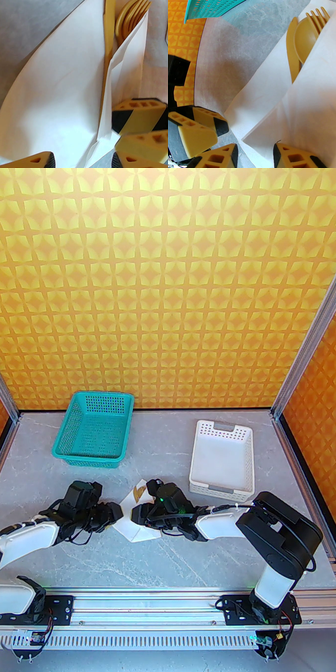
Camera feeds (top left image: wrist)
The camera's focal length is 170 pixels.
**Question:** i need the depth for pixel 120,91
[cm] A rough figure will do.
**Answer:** 16

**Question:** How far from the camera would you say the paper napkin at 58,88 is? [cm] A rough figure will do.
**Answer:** 12

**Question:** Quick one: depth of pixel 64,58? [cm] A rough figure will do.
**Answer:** 11

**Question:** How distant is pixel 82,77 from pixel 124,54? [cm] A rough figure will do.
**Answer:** 5

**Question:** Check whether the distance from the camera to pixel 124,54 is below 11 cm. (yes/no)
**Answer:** no

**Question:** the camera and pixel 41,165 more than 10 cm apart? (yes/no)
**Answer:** no

